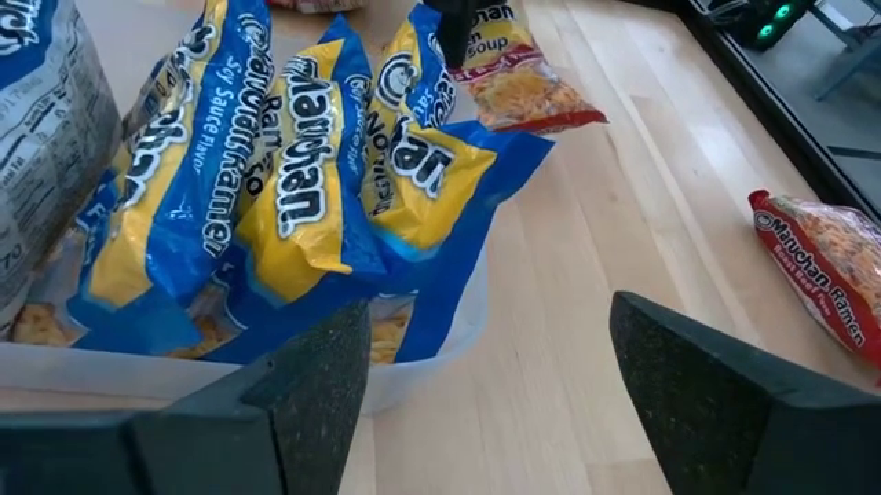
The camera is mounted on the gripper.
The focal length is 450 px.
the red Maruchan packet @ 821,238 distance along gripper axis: 16.6 centimeters
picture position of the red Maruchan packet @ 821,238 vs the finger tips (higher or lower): higher
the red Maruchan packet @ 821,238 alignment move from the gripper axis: right by 22.9 centimeters and down by 3.6 centimeters
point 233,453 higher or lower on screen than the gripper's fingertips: lower
